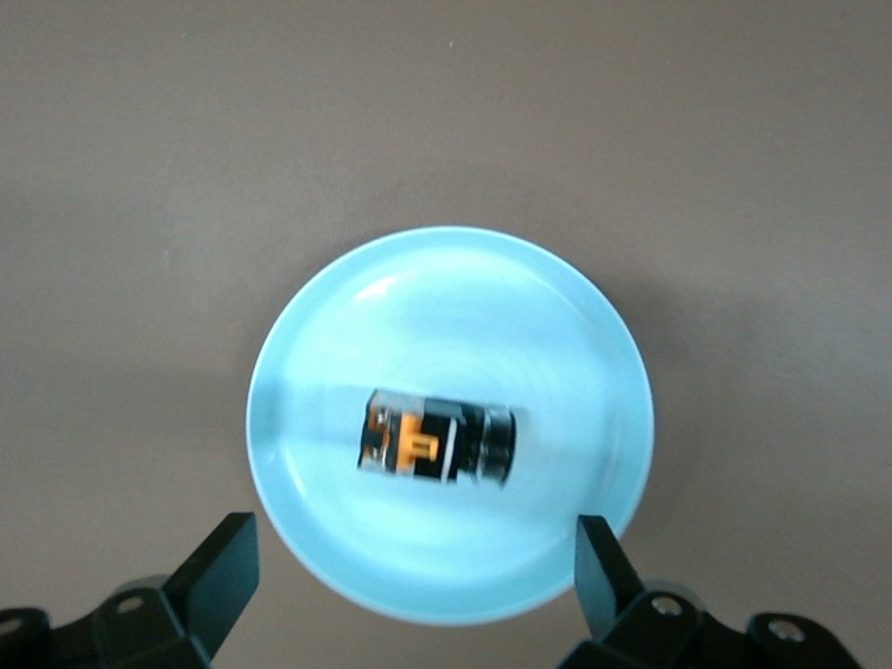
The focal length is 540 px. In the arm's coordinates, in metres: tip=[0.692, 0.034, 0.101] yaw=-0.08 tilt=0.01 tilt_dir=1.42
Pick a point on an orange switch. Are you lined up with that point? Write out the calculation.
Orange switch: pixel (439, 439)
Spot straight below the gripper: (426, 472)
Error right in the picture ≈ 0.006 m
Error up in the picture ≈ 0.014 m
Picture right, in the arm's axes = (cos(yaw), sin(yaw)) = (cos(-0.08), sin(-0.08)) = (0.997, -0.080)
Picture up, in the arm's axes = (-sin(yaw), cos(yaw)) = (0.080, 0.997)
Move = error right * picture right + error up * picture up = 0.006 * (0.997, -0.080) + 0.014 * (0.080, 0.997) = (0.007, 0.013) m
Target = tip + move = (0.692, 0.034) + (0.007, 0.013) = (0.699, 0.047) m
Distance to move = sqrt(0.007^2 + 0.013^2) = 0.015 m
Lined up (within 0.02 m)? 0.015 < 0.02, so yes
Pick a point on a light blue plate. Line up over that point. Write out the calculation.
Light blue plate: pixel (460, 298)
Spot straight below the gripper: (426, 472)
Error right in the picture ≈ 0.016 m
Error up in the picture ≈ 0.074 m
Picture right, in the arm's axes = (cos(yaw), sin(yaw)) = (cos(-0.08), sin(-0.08)) = (0.997, -0.080)
Picture up, in the arm's axes = (-sin(yaw), cos(yaw)) = (0.080, 0.997)
Move = error right * picture right + error up * picture up = 0.016 * (0.997, -0.080) + 0.074 * (0.080, 0.997) = (0.022, 0.072) m
Target = tip + move = (0.692, 0.034) + (0.022, 0.072) = (0.714, 0.106) m
Distance to move = sqrt(0.022^2 + 0.072^2) = 0.075 m
Already lined up (within 0.02 m)? 0.075 >= 0.02, so no
